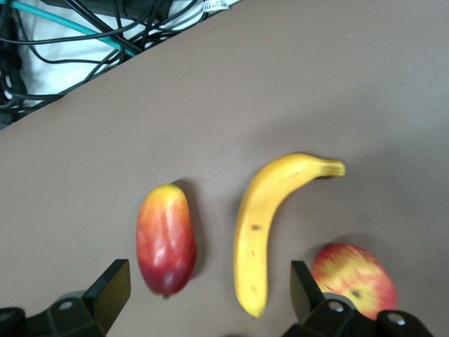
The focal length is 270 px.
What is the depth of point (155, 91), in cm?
33.2
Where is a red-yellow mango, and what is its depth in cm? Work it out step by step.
Pixel: (166, 239)
Edges: (155, 188), (174, 293)
Apparent size = sqrt((174 - 155)**2 + (293 - 188)**2) = 107 px
Physical size ~ 11.3 cm
Distance from the camera = focal length * physical size / apparent size = 270 * 11.3 / 107 = 28.5 cm
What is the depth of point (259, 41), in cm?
30.9
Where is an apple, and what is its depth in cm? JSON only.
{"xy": [354, 281], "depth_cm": 23.7}
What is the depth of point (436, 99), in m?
0.277
